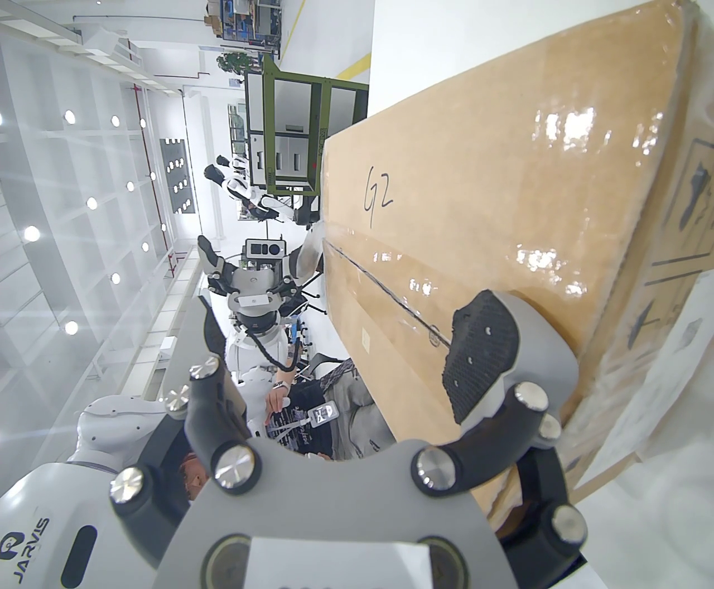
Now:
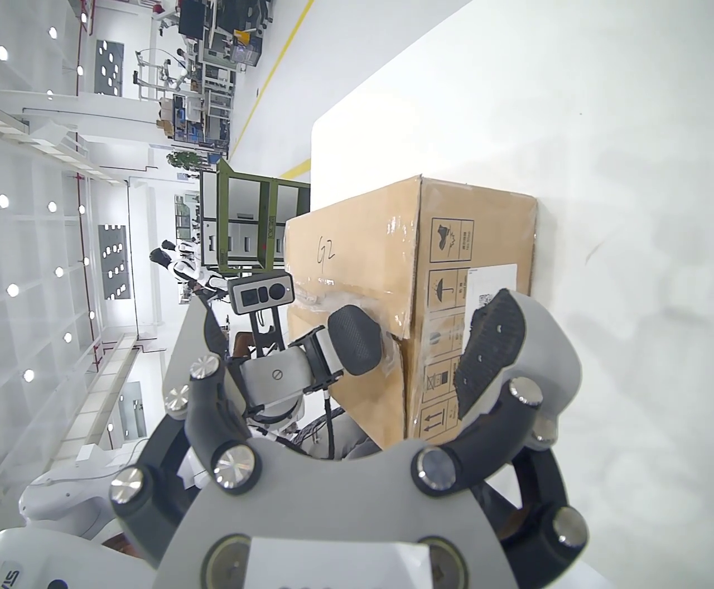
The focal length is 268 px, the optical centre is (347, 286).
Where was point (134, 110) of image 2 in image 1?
[180, 6]
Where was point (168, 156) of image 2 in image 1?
[218, 59]
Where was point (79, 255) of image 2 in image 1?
[146, 169]
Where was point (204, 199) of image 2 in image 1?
[250, 108]
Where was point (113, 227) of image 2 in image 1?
[173, 141]
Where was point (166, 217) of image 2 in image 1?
[221, 130]
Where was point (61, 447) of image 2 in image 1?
[148, 337]
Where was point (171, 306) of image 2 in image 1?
[231, 222]
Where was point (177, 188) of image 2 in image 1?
[229, 96]
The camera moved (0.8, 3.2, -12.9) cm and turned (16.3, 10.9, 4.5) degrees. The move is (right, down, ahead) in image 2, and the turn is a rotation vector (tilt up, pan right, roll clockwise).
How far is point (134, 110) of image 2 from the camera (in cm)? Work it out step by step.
In image 1: (180, 6)
Lens distortion: too large to triangulate
Depth by eye: about 511.0 cm
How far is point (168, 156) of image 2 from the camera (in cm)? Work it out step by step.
In image 1: (218, 59)
Lens distortion: too large to triangulate
Depth by eye: about 548.2 cm
